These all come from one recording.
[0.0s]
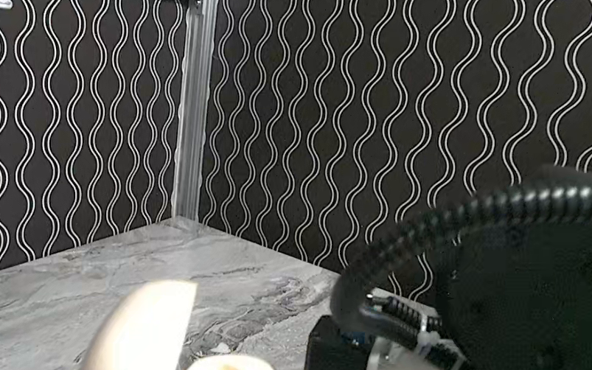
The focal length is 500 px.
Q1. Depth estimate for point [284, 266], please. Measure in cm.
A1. 76.7 centimetres

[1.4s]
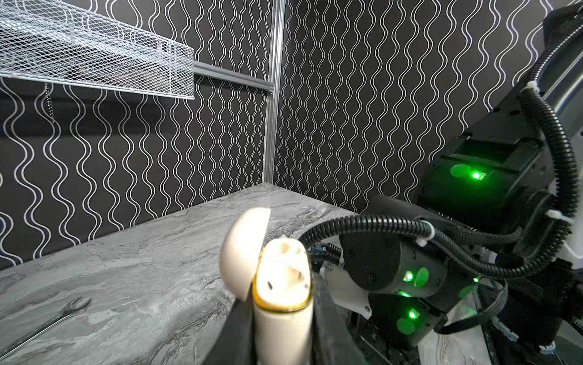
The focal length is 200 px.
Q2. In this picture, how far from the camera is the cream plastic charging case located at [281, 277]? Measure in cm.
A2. 7.1 centimetres

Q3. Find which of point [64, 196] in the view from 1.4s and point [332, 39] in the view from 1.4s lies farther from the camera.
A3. point [332, 39] in the view from 1.4s

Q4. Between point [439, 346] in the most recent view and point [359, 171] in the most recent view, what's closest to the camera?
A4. point [439, 346] in the most recent view

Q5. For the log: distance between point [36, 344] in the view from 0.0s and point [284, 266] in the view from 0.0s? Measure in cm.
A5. 38.5 centimetres

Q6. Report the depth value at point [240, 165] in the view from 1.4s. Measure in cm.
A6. 84.1 centimetres

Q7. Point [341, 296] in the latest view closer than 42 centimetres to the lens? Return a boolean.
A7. true

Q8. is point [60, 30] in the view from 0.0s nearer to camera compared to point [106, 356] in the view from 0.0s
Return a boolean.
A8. false

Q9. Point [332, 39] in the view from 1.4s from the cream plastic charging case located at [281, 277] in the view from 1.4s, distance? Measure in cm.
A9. 82.0 centimetres

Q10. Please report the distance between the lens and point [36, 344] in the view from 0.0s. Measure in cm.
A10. 46.8 centimetres

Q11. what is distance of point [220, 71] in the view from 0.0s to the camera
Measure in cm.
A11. 90.5 centimetres

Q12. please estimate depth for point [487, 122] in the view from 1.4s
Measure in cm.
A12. 20.4 centimetres

